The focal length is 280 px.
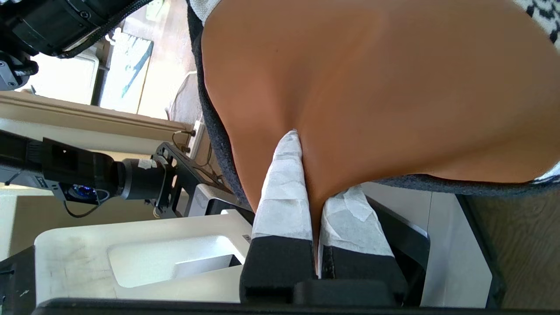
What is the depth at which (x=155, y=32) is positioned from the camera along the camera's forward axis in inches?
96.74

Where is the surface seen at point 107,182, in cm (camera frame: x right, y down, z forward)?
(-34.0, 4.7, 55.2)

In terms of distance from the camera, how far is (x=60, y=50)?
0.298m

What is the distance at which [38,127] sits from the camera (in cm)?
107.1

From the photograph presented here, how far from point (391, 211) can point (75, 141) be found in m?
1.250

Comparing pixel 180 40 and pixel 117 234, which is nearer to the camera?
pixel 117 234

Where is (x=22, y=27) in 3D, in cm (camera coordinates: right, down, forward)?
(-25.3, -12.8, 27.5)

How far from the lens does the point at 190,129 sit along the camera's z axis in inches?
64.76

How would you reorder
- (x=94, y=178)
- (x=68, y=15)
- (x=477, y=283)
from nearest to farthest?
(x=68, y=15) < (x=477, y=283) < (x=94, y=178)

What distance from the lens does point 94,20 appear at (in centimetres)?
28.2

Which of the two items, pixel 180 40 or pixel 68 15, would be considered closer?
pixel 68 15

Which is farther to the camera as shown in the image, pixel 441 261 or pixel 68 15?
pixel 441 261

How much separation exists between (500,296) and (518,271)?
0.252 meters

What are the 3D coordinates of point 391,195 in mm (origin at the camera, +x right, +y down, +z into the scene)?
(196, 65, 499)

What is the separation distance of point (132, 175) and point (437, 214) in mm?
565

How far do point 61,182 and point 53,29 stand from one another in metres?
0.323

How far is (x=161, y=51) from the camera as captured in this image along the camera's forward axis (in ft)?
7.641

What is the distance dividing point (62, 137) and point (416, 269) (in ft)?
4.318

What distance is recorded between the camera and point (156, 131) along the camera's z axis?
1.358 m

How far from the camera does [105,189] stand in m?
0.543

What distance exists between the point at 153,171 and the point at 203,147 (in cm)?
107.8

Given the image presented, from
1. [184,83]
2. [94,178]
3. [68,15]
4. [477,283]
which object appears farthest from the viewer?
[184,83]

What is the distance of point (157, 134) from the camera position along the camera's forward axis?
1.366 m
